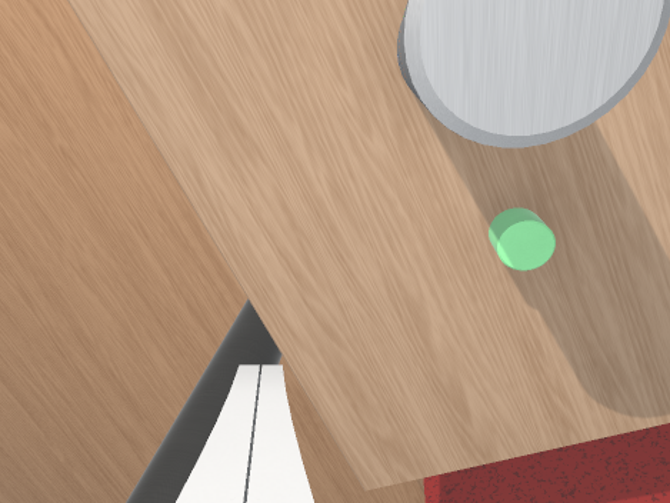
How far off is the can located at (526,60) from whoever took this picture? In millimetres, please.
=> about 127 millimetres
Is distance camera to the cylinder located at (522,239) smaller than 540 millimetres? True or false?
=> true
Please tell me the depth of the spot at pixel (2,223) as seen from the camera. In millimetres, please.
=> about 1328 millimetres
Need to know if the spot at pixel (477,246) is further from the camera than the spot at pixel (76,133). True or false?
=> false
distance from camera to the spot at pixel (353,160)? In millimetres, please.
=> about 263 millimetres
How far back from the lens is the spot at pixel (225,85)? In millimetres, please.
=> about 254 millimetres
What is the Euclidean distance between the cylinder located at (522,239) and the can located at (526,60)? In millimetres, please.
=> about 135 millimetres
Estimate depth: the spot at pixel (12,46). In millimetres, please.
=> about 1123 millimetres
